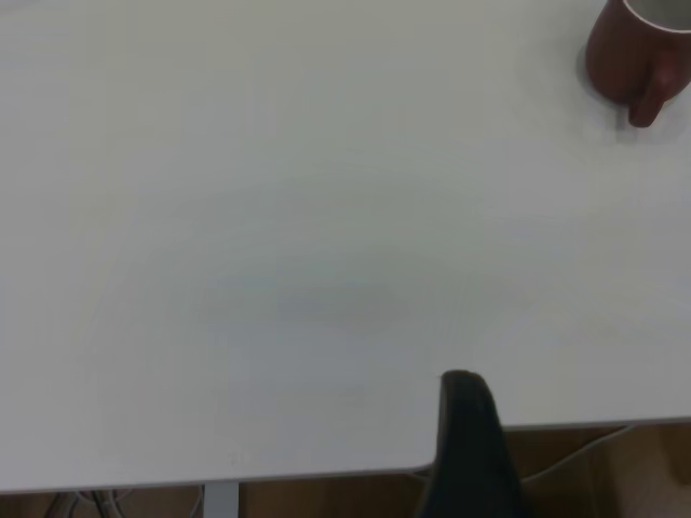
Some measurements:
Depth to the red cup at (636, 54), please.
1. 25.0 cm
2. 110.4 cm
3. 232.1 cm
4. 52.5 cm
4
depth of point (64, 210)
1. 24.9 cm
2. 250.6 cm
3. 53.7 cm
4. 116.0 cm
3
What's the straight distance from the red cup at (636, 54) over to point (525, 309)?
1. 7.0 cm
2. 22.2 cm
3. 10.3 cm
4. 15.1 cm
2
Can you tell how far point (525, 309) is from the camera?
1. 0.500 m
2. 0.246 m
1
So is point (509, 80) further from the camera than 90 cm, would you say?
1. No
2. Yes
1
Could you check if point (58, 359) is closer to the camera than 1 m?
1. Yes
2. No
1
